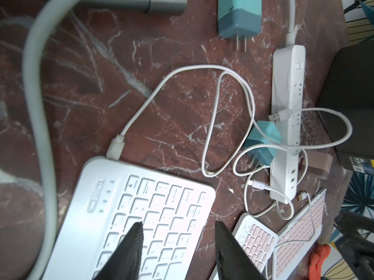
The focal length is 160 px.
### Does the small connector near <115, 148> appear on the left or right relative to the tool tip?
Left.

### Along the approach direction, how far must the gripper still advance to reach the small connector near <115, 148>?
4.8 centimeters.

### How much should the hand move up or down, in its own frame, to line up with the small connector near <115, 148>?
2.5 centimeters up.

